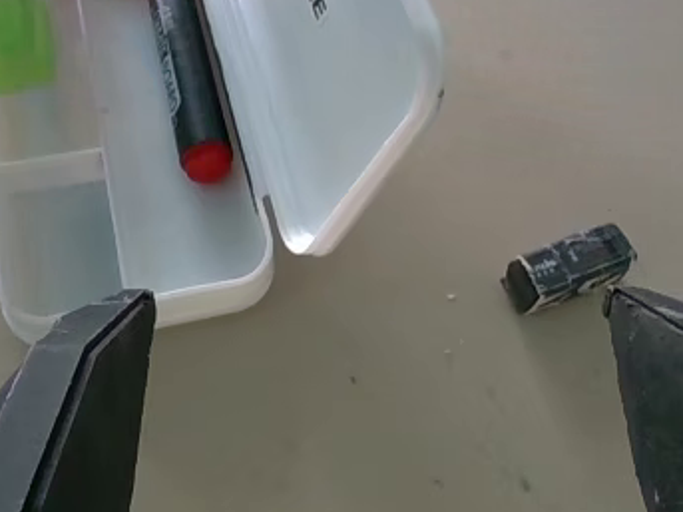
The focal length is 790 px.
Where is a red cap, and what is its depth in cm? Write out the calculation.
Location: (206, 162)
Endpoints: (182, 162), (231, 162)
Size in pixels = 231 − 182 = 49 px
Real size ≈ 1.7 cm
Depth = focal length × real size ÷ size in pixels = 790 × 1.7 ÷ 49 = 27.4 cm
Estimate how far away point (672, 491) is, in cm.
9.9
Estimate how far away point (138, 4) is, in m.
0.316
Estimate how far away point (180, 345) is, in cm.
24.9
